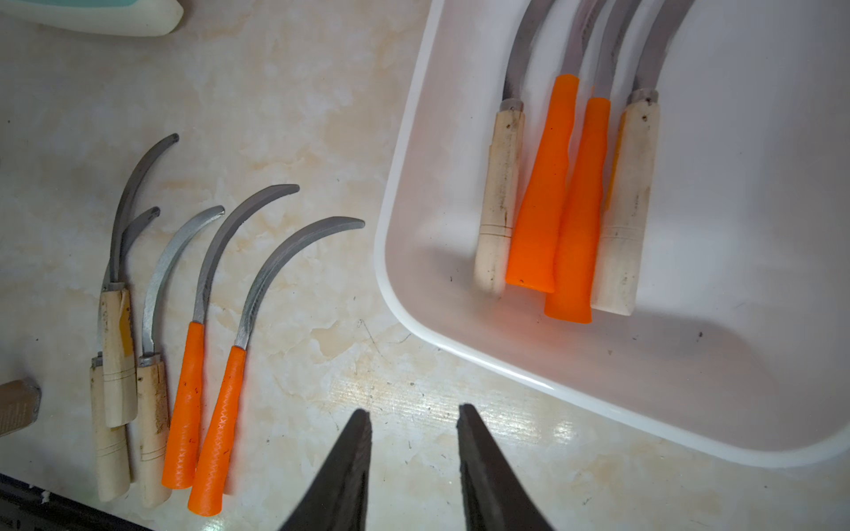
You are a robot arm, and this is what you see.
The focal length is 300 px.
Prompt: What's the approach distance from the fingertips to the white tray located at <745, 220>? Measure in cm.
Response: In the pointing direction, the distance still to close between the jaws and the white tray located at <745, 220> is 12.4 cm.

Prompt: How far is the white tray located at <745, 220> displaced sideways from the gripper fingers? Measure in cm.
Response: Lining my fingers up with the white tray located at <745, 220> takes a sideways move of 21.6 cm right.

Prompt: Based on the hand-eye camera, up or down to aim at the white tray located at <745, 220>?
Response: In image space, the end effector points at the white tray located at <745, 220> after moving up.

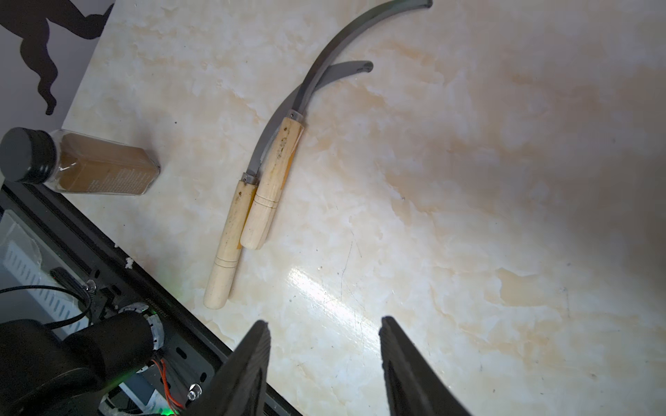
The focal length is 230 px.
Prompt: What's the approach distance from the fingertips to the brown spice jar located at <97, 167>? Measure in cm.
Response: In the pointing direction, the distance still to close between the jaws and the brown spice jar located at <97, 167> is 13.8 cm.

Prompt: How far is the brown spice jar located at <97, 167> displaced sideways from the gripper fingers? Measure in cm.
Response: Lining my fingers up with the brown spice jar located at <97, 167> takes a sideways move of 20.9 cm left.

Prompt: Based on the hand-eye camera, up or down to aim at the brown spice jar located at <97, 167>?
Response: In image space, the end effector points at the brown spice jar located at <97, 167> after moving up.

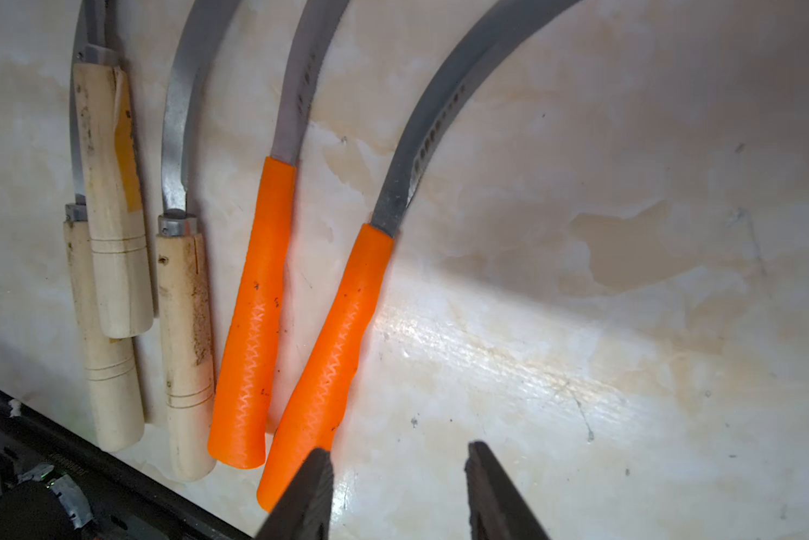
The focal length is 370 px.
Prompt: What's the approach distance from the fingertips to the yellowish sticker located at <126, 172>? Measure in cm.
Response: In the pointing direction, the distance still to close between the jaws and the yellowish sticker located at <126, 172> is 11.8 cm.

Prompt: How far is the yellowish sticker located at <126, 172> displaced sideways from the gripper fingers? Measure in cm.
Response: Lining my fingers up with the yellowish sticker located at <126, 172> takes a sideways move of 13.9 cm left.

Prompt: Based on the hand-eye camera, up or down to aim at the yellowish sticker located at <126, 172>?
Response: In image space, the end effector points at the yellowish sticker located at <126, 172> after moving up.

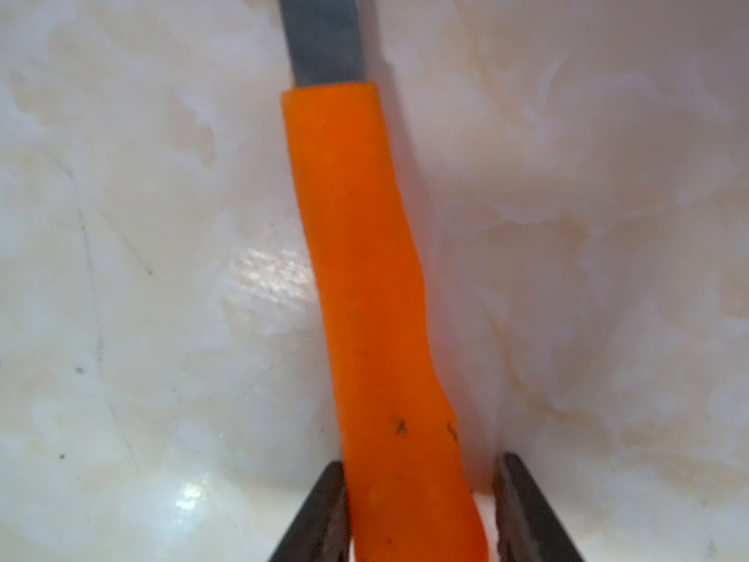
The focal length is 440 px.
Prompt: How far is the orange sickle located at <361, 267> displaced sideways from the gripper fingers? Measure in cm.
Response: Lining my fingers up with the orange sickle located at <361, 267> takes a sideways move of 1.2 cm left.

Prompt: Based on the hand-eye camera, up or down to aim at the orange sickle located at <361, 267>?
Response: In image space, the end effector points at the orange sickle located at <361, 267> after moving up.

